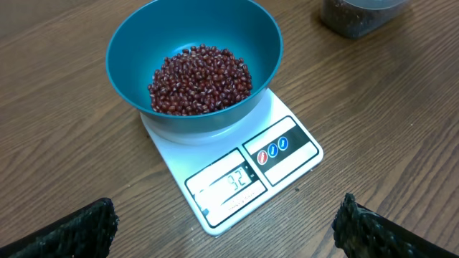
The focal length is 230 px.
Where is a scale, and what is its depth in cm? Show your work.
Pixel: (234, 164)
Opposite edges: (174, 177), (289, 110)
Span in the image = sqrt((289 - 174)**2 + (177 - 110)**2) = 133 px
Actual span ~ 15.0 cm
Depth = focal length * actual span / span in the image = 230 * 15.0 / 133 = 25.9 cm
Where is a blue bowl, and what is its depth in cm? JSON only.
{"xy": [171, 25], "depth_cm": 27.6}
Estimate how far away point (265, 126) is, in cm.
26.7
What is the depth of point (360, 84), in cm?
31.9
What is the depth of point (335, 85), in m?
0.319
